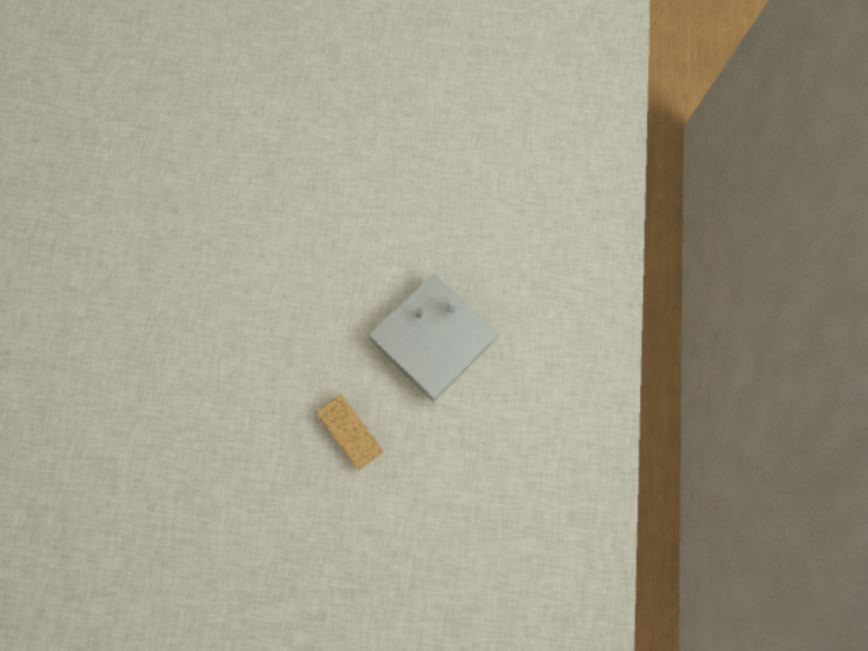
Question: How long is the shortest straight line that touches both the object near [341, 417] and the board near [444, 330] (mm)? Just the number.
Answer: 43

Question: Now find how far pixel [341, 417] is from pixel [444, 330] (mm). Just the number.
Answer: 97

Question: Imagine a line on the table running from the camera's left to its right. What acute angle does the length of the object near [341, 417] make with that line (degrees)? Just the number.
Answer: 52

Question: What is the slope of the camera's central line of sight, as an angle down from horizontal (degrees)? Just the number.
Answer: 74

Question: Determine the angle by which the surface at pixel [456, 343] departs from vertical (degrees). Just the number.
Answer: 90

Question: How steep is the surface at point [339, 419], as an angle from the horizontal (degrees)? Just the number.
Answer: 0

